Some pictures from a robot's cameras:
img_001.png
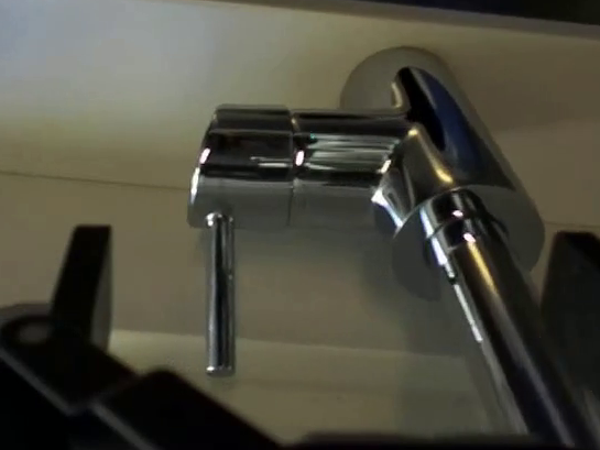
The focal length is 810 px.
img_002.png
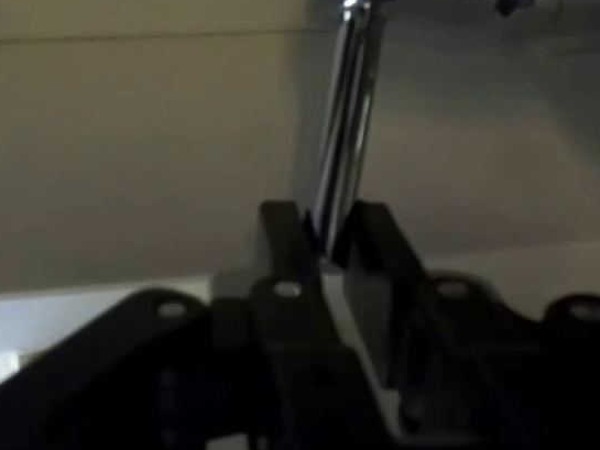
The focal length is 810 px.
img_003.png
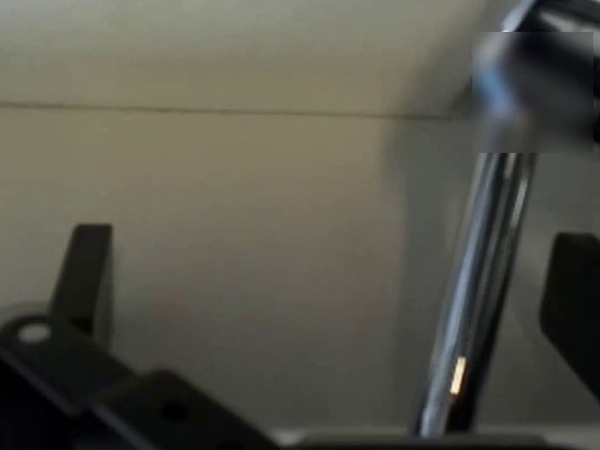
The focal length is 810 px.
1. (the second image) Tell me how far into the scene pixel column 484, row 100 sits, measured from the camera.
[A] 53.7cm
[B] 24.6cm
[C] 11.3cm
B
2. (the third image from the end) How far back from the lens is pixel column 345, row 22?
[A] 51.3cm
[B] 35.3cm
B
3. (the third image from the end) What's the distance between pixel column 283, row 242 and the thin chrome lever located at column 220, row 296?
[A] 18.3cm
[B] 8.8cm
B
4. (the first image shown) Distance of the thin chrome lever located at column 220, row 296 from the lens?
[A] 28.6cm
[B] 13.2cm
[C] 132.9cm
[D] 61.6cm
A
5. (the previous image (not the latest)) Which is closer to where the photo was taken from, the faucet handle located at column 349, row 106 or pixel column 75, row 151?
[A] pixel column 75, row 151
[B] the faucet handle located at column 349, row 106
B
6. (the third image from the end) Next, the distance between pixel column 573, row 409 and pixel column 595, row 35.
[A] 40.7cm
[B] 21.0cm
B
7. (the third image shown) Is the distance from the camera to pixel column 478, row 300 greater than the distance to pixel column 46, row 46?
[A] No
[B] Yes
A
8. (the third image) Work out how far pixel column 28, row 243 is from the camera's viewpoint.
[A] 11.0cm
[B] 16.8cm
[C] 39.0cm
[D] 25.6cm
B
